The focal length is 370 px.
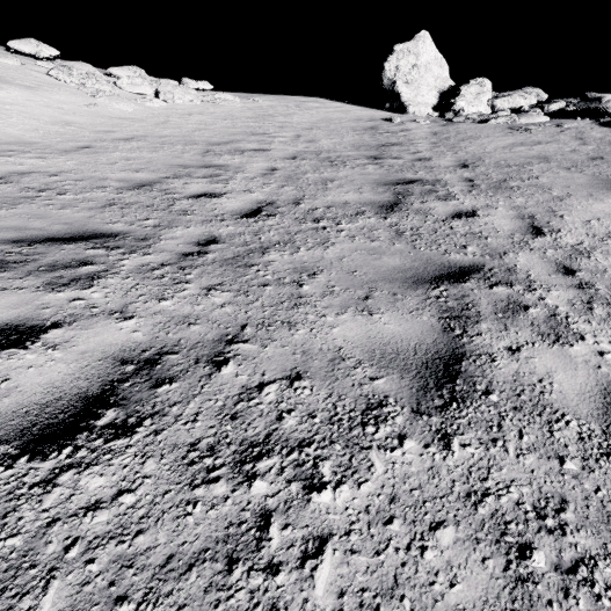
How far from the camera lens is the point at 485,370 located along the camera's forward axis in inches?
99.4

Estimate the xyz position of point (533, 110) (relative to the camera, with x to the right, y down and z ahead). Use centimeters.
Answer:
(876, -746, 1405)

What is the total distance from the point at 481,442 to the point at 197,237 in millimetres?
3747

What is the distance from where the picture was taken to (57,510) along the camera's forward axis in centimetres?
157

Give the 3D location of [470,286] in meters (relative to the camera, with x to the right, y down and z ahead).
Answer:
(1.63, -0.18, 3.63)

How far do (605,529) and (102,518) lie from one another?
2168 mm

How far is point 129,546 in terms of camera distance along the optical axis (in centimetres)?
145

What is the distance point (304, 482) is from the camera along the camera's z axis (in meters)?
1.74

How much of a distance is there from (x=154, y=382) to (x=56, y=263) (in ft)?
6.86

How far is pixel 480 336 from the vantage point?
2878mm

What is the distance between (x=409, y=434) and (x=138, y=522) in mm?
1361

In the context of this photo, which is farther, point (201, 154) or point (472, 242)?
point (201, 154)

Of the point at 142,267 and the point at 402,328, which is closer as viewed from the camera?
the point at 402,328

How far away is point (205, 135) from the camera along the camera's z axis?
10672 millimetres

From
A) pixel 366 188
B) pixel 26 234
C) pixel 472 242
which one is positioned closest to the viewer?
pixel 26 234

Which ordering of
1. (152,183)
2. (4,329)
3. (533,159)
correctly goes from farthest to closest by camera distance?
(533,159), (152,183), (4,329)

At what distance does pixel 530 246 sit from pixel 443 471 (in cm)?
401

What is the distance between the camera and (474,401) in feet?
7.41

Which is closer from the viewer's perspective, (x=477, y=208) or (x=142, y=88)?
(x=477, y=208)

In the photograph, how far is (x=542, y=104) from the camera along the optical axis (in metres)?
14.1

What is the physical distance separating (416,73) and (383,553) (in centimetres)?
1839

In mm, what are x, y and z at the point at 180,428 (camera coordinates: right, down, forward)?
(-662, 652, 1980)

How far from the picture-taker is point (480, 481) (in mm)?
1788
